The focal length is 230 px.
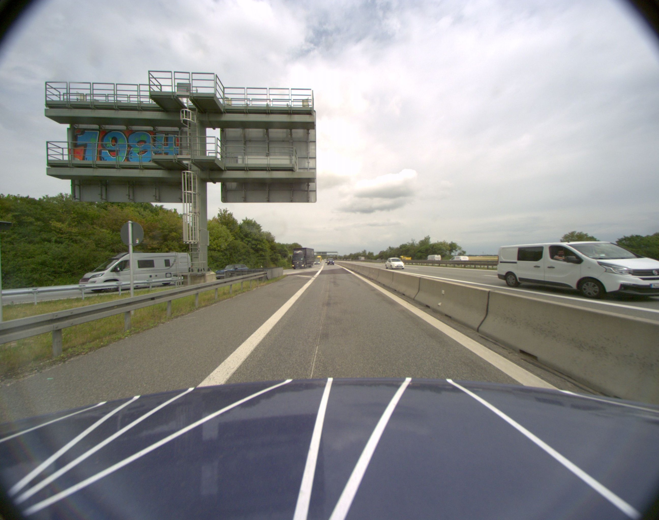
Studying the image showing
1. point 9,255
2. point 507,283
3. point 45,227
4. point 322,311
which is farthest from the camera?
point 45,227

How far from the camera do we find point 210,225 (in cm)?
3324

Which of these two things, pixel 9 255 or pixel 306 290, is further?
pixel 9 255

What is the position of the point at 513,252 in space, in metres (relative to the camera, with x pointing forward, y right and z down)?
(10.85, 8.56, -0.46)

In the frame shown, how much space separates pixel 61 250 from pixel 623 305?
3218 centimetres

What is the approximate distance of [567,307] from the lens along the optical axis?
6890mm

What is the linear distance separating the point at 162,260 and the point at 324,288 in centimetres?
1235

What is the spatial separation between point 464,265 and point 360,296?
85.8 feet

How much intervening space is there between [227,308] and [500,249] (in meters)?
12.5

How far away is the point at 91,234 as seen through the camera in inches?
893

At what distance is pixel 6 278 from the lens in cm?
1624

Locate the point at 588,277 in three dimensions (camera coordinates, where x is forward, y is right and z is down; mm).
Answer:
(8537, 9502, 562)

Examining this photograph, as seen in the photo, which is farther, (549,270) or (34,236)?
(34,236)

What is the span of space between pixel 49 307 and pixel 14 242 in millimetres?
14296

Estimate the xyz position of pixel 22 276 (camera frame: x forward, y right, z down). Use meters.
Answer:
(16.24, -21.65, 0.95)

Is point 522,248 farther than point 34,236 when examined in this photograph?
No

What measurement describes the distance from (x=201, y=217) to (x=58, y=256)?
15.3 metres

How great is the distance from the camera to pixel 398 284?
34.2 feet

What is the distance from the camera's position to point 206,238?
1337 cm

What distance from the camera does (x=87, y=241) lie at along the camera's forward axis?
2061 cm

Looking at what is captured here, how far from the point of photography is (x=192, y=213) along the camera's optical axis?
39.2ft

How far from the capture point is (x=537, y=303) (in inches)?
303

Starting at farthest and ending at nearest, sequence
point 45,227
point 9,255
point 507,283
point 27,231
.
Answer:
1. point 45,227
2. point 27,231
3. point 9,255
4. point 507,283
